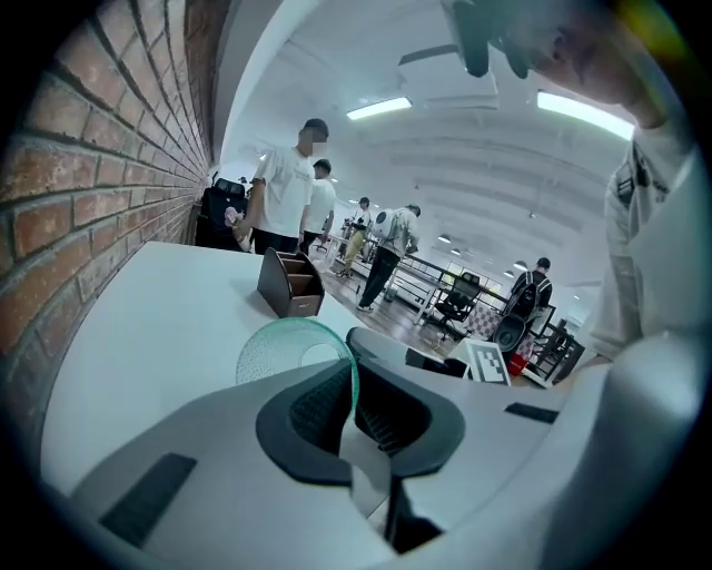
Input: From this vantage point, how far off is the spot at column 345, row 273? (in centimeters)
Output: 370.2 centimeters
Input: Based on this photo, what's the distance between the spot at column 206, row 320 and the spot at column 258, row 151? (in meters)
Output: 3.567 meters
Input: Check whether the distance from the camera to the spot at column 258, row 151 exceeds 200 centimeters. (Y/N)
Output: Y
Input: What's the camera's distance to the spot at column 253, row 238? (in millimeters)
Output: 1035 millimeters
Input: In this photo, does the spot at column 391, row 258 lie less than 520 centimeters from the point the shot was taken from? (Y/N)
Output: Y
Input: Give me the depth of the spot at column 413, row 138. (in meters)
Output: 2.591 meters
